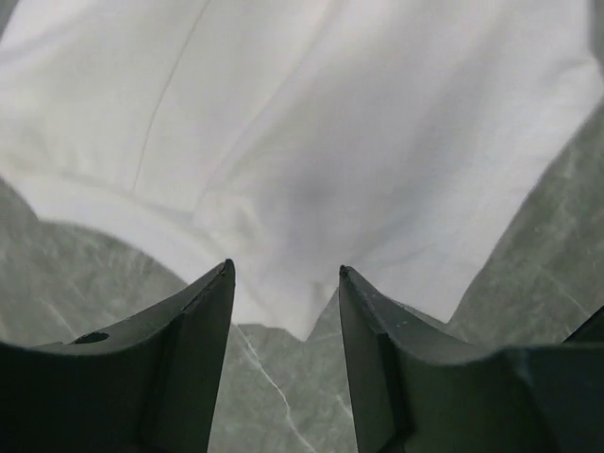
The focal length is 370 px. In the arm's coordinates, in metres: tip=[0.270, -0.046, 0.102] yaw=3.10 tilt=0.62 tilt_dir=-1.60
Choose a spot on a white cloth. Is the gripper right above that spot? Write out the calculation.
White cloth: at (293, 139)
Where the gripper would land: (294, 218)
Gap right in the image: about -0.001 m
Gap up in the image: about 0.050 m
Image right, in the arm's axes = (cos(yaw), sin(yaw)) = (cos(3.10), sin(3.10)) = (-0.999, 0.042)
Image up, in the arm's axes = (-sin(yaw), cos(yaw)) = (-0.042, -0.999)
Move = gap right * image right + gap up * image up = -0.001 * (-0.999, 0.042) + 0.050 * (-0.042, -0.999) = (-0.001, -0.050) m
Target = tip + move = (0.270, -0.046) + (-0.001, -0.050) = (0.269, -0.096) m
Distance to move = sqrt((-0.001)^2 + (-0.050)^2) = 0.050 m
Lined up (within 0.02 m)? 0.050 >= 0.02, so no
